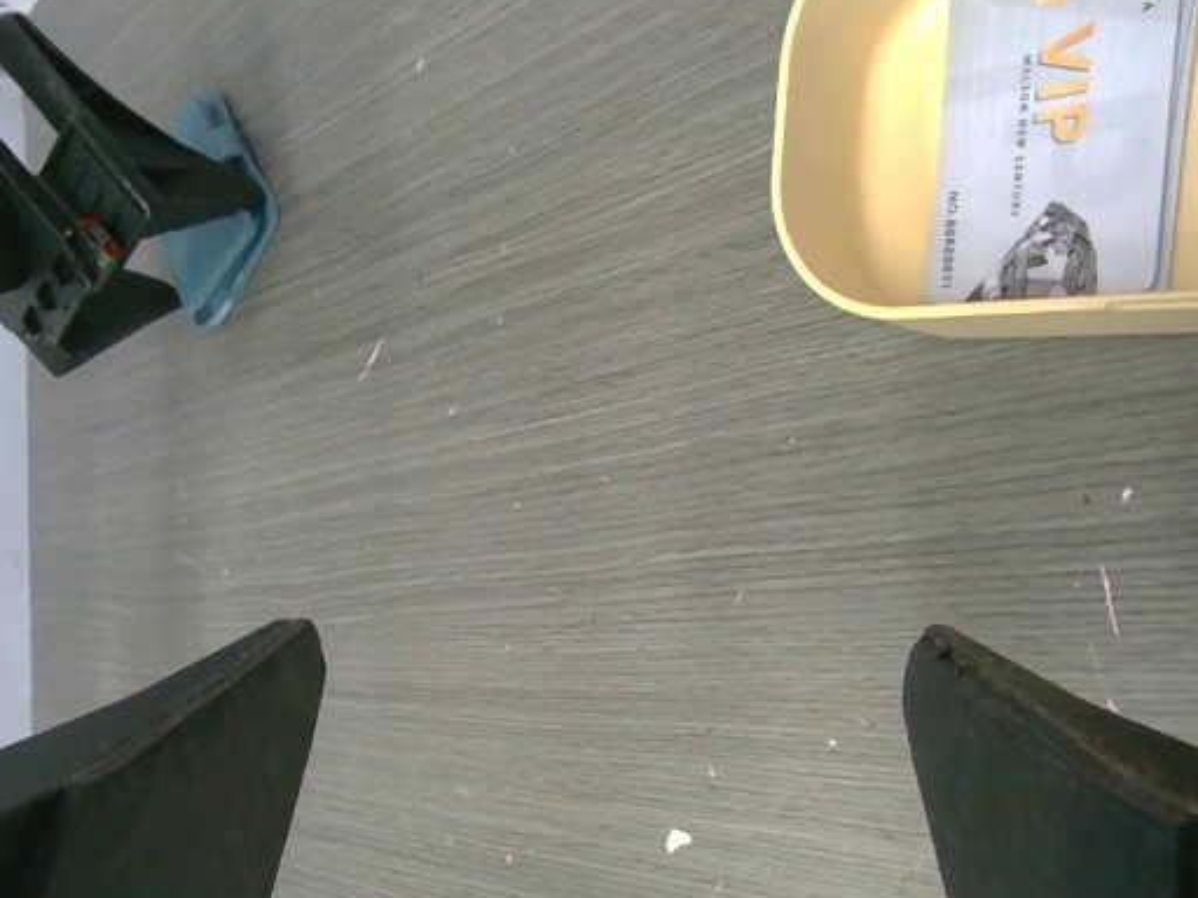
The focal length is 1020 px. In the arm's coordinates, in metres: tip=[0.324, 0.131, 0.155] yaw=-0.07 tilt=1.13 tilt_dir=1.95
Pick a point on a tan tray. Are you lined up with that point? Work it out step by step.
Tan tray: at (866, 22)
Where the gripper would land if lowered vertically: (992, 630)
Error right in the image: about -0.017 m
Error up in the image: about 0.154 m
Image right, in the arm's axes = (cos(yaw), sin(yaw)) = (cos(-0.07), sin(-0.07)) = (0.998, -0.070)
Image up, in the arm's axes = (-sin(yaw), cos(yaw)) = (0.070, 0.998)
Move = error right * image right + error up * image up = -0.017 * (0.998, -0.070) + 0.154 * (0.070, 0.998) = (-0.006, 0.155) m
Target = tip + move = (0.324, 0.131) + (-0.006, 0.155) = (0.318, 0.286) m
Length of the move = sqrt((-0.006)^2 + 0.155^2) = 0.155 m
Lined up (within 0.02 m)? 0.155 >= 0.02, so no
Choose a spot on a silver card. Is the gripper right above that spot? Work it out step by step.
Silver card: at (1068, 90)
Where the gripper would land if lowered vertically: (992, 630)
Error right in the image: about 0.028 m
Error up in the image: about 0.126 m
Image right, in the arm's axes = (cos(yaw), sin(yaw)) = (cos(-0.07), sin(-0.07)) = (0.998, -0.070)
Image up, in the arm's axes = (-sin(yaw), cos(yaw)) = (0.070, 0.998)
Move = error right * image right + error up * image up = 0.028 * (0.998, -0.070) + 0.126 * (0.070, 0.998) = (0.037, 0.124) m
Target = tip + move = (0.324, 0.131) + (0.037, 0.124) = (0.361, 0.255) m
Length of the move = sqrt(0.037^2 + 0.124^2) = 0.129 m
Lined up (within 0.02 m)? 0.129 >= 0.02, so no
